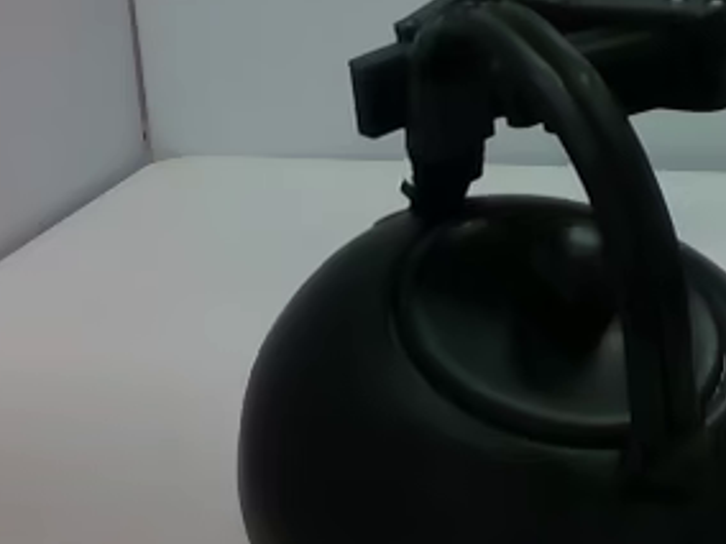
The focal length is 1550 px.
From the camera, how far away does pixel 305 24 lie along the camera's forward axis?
0.863 m

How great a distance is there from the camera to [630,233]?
0.277 meters

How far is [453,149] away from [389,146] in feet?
1.772

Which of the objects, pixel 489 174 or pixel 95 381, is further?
pixel 489 174

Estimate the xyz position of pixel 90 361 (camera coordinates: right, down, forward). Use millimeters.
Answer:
(-109, 35, 641)

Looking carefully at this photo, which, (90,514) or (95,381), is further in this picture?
(95,381)

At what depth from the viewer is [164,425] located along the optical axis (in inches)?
22.80

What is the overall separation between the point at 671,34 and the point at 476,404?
91mm

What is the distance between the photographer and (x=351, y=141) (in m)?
0.880

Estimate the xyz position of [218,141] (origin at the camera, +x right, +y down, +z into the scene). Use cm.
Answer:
(-8.4, -7.6, 90.5)

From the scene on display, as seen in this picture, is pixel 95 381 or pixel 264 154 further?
pixel 264 154

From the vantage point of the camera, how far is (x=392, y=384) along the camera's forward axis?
313 mm

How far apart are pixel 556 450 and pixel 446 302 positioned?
0.151 feet

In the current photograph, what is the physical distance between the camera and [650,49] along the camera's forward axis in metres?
0.328

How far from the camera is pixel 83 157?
0.839 meters

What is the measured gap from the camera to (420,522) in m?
0.300

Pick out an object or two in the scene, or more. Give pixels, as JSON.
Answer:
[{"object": "handle", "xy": [594, 172]}]

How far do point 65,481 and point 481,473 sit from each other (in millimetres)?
280
